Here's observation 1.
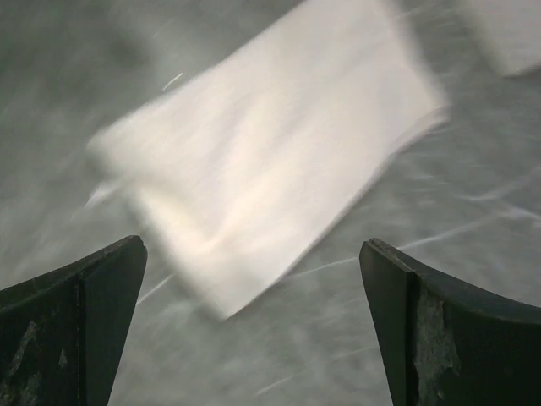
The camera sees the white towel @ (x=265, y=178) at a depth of 30.1 centimetres.
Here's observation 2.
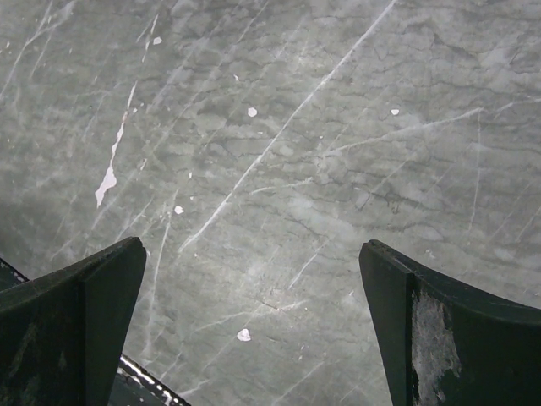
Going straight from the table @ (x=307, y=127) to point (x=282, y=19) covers 8.0 centimetres.
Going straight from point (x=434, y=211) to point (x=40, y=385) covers 20.2 centimetres.
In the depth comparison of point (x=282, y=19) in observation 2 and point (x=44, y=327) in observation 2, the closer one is point (x=44, y=327) in observation 2.
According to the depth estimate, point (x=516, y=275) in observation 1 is 36.6 centimetres from the camera.
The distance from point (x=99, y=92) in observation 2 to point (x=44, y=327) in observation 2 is 29.4 centimetres.
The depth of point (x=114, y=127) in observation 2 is 31.7 centimetres.
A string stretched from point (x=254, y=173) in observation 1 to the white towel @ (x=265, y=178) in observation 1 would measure 1.1 centimetres.
